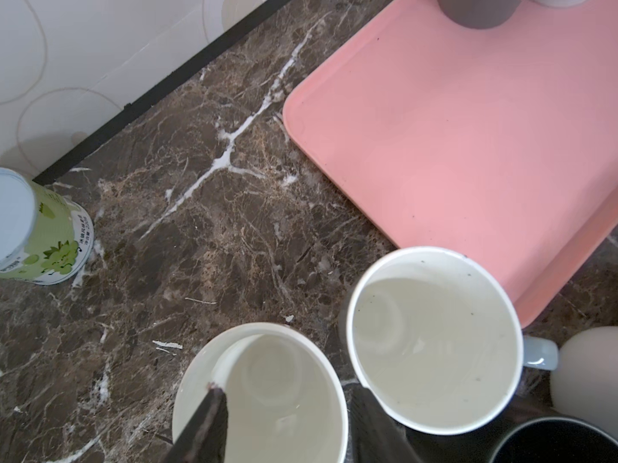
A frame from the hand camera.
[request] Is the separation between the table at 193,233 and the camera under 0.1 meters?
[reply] Nope
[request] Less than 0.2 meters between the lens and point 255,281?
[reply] Nope
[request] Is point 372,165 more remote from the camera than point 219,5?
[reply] Nope
